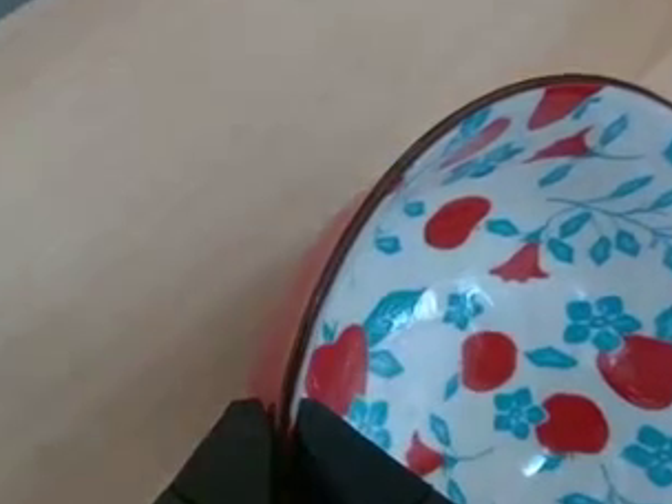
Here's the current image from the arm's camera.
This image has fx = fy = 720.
[request] How far is the point at <547, 268> from where the picture was taken (inches)? Write numbers in words.
[reply] six inches
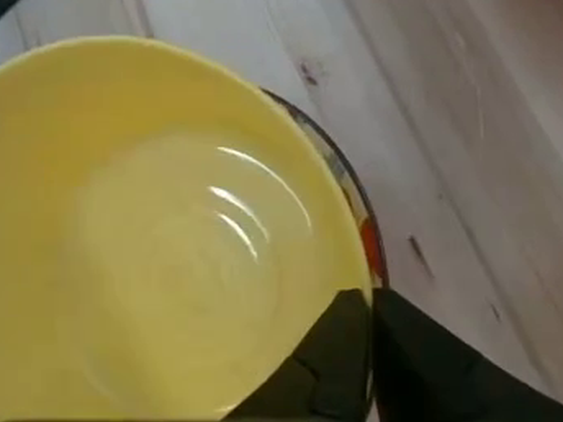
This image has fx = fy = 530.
[request] How far is the point at <198, 200> from where the picture was taken (inches)? Write numbers in words.
[reply] six inches
